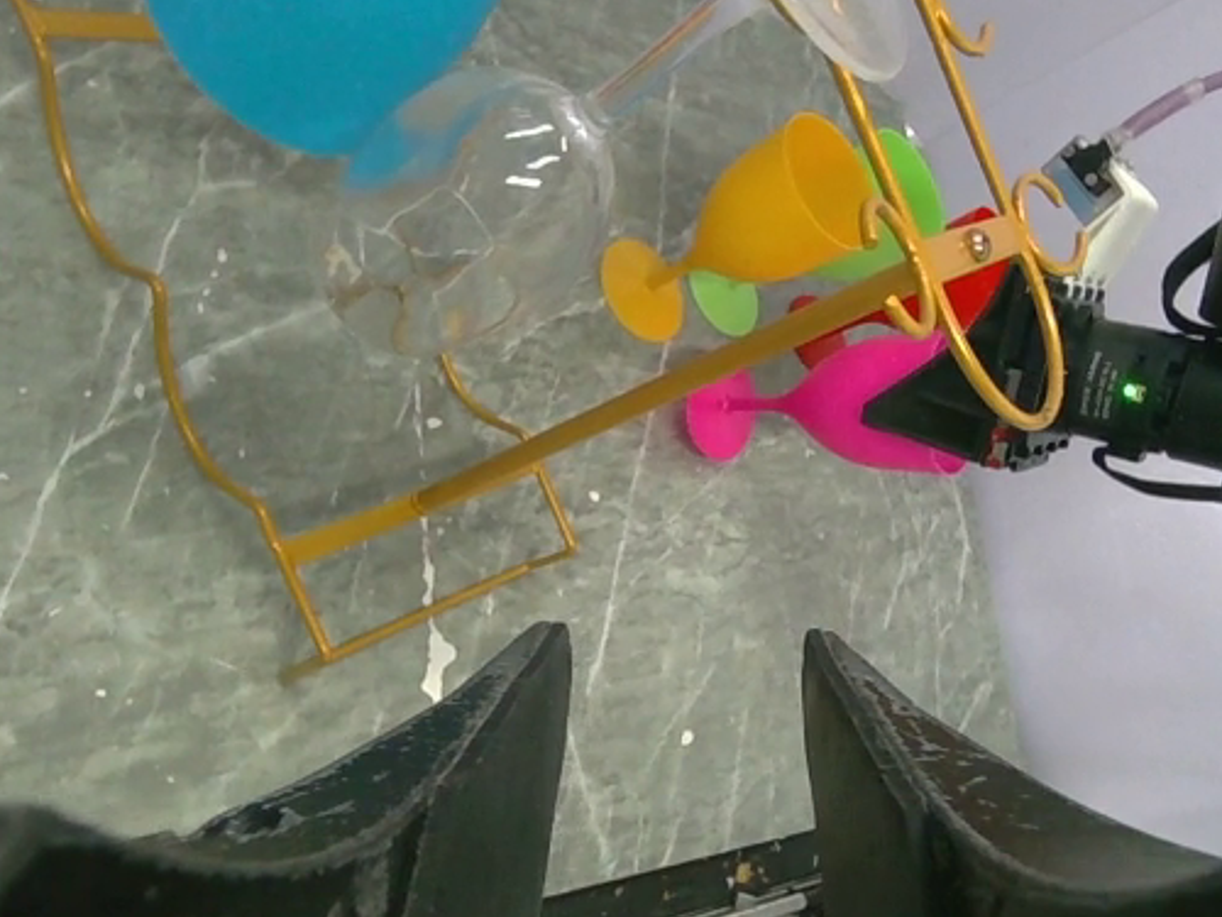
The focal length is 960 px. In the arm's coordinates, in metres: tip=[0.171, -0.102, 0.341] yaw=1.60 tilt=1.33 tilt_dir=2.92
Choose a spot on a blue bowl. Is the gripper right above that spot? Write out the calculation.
Blue bowl: at (309, 33)
Going straight down, the gripper lands at: (108, 780)
Offset right in the image: about -0.044 m (measured parallel to the ground, though from here the point appears right of the landing spot)
Offset up in the image: about 0.176 m
Image right, in the arm's axes = (cos(yaw), sin(yaw)) = (cos(1.60), sin(1.60)) = (-0.029, 1.000)
Image up, in the arm's axes = (-sin(yaw), cos(yaw)) = (-1.000, -0.029)
Move = offset right * image right + offset up * image up = -0.044 * (-0.029, 1.000) + 0.176 * (-1.000, -0.029) = (-0.175, -0.049) m
Goal = tip + move = (0.171, -0.102) + (-0.175, -0.049) = (-0.004, -0.151) m
Length of the move = sqrt((-0.175)^2 + (-0.049)^2) = 0.182 m
Lined up (within 0.02 m)? 0.182 >= 0.02, so no
